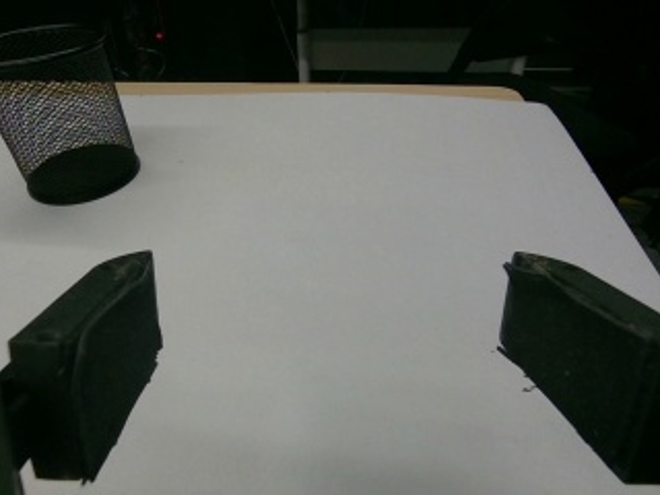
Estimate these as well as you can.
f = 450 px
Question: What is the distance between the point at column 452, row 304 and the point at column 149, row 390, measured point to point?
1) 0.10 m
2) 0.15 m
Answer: 2

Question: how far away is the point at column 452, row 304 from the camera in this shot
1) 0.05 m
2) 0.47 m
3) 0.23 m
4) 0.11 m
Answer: 3

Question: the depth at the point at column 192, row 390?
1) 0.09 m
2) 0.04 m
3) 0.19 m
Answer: 3

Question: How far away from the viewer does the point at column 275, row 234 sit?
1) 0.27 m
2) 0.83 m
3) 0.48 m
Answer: 1

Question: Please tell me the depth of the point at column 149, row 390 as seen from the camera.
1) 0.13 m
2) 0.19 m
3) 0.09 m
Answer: 2

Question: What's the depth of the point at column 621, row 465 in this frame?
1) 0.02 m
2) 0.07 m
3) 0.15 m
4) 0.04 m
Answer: 2

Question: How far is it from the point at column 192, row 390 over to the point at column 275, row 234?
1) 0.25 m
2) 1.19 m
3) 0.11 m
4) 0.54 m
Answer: 3

